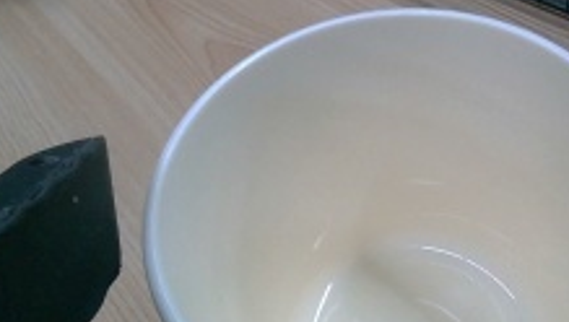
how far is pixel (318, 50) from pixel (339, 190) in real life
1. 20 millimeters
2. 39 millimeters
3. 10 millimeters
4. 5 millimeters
2
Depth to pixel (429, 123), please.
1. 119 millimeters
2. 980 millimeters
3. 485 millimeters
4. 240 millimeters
1
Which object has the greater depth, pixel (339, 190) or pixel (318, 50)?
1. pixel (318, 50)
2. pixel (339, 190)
2
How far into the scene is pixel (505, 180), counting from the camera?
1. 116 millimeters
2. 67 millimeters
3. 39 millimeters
1
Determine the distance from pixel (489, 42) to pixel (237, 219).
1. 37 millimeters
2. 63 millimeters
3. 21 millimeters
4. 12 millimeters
2
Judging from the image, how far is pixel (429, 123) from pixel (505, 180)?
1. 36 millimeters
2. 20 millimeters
2
